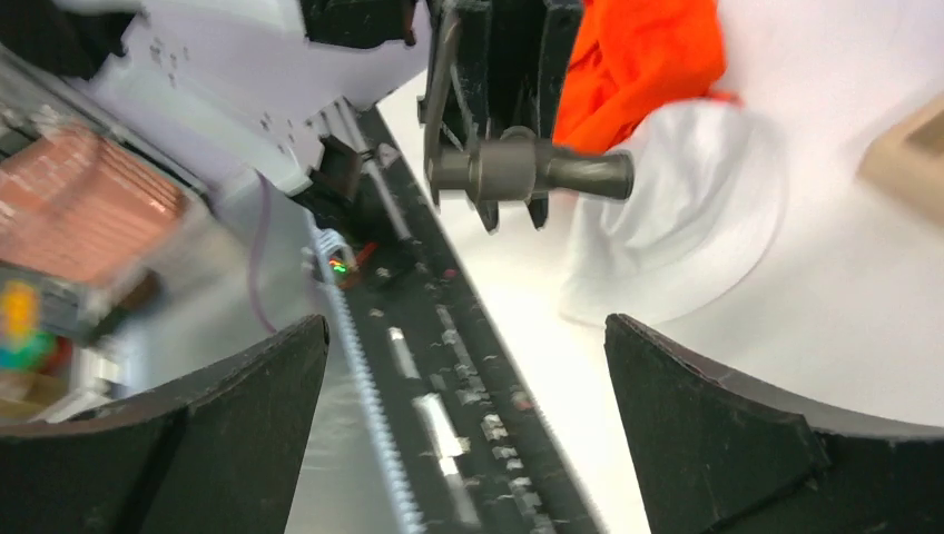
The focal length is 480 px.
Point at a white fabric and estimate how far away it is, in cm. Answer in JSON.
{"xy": [664, 249], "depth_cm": 46.5}
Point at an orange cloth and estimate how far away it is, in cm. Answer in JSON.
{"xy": [647, 58], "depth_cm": 54.3}
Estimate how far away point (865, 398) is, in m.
0.371
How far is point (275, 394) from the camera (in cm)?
10.9
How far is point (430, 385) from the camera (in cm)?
52.3
